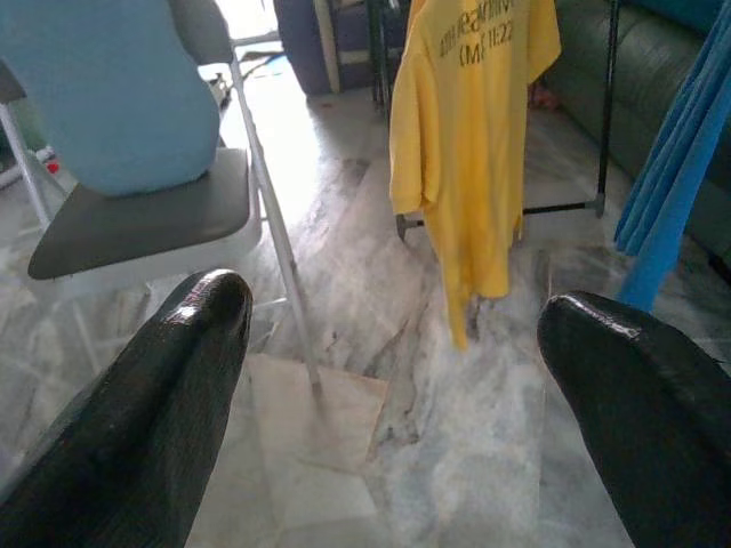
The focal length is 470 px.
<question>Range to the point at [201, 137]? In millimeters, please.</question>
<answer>~814 mm</answer>
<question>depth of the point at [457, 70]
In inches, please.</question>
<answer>~23.9 in</answer>
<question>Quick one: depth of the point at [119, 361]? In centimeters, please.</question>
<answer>~6.9 cm</answer>
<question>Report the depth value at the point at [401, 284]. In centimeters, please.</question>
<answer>~115.4 cm</answer>
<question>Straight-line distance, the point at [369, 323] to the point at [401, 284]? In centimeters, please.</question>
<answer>~14.0 cm</answer>
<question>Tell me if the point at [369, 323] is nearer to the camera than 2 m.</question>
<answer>yes</answer>
